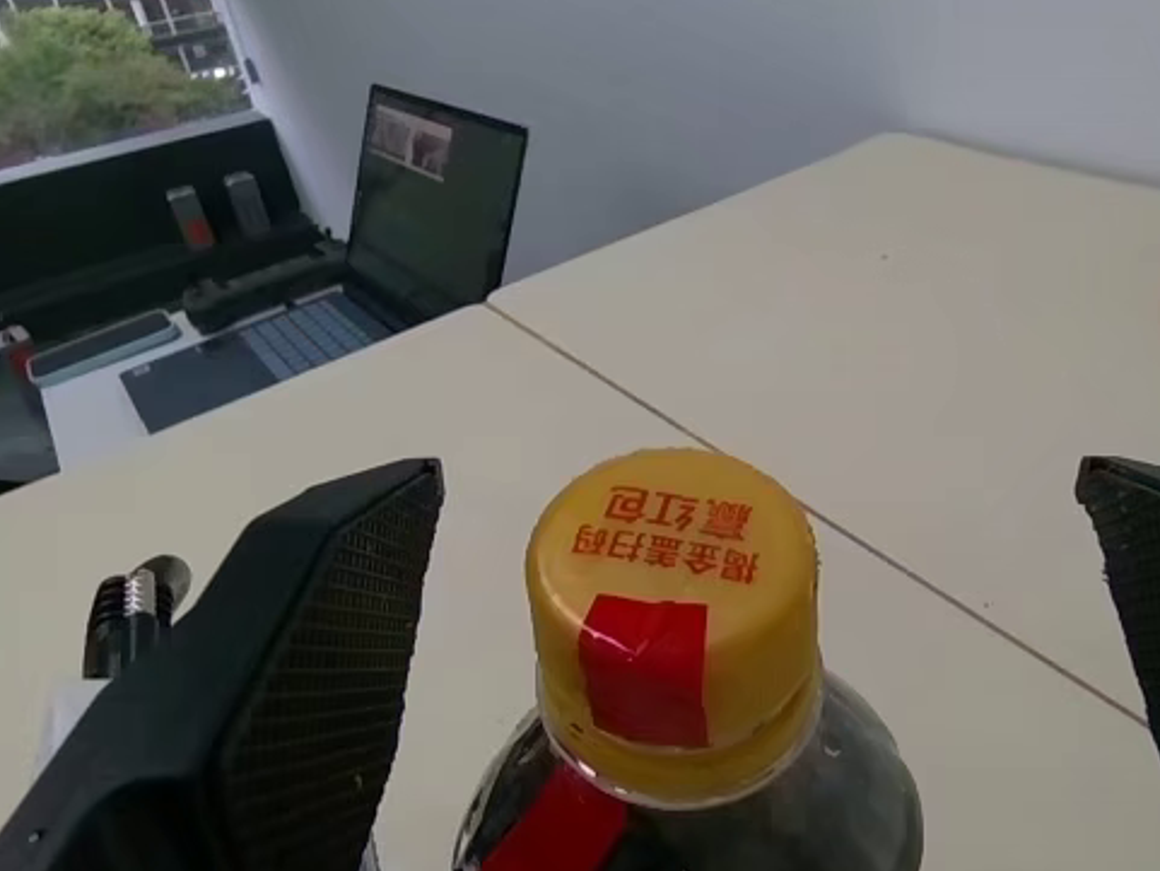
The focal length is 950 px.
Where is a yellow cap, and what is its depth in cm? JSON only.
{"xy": [671, 560], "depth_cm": 8.9}
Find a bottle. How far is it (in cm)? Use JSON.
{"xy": [700, 809], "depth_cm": 9.7}
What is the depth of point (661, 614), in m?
0.085
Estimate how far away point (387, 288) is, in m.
0.869
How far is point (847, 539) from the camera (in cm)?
34.8
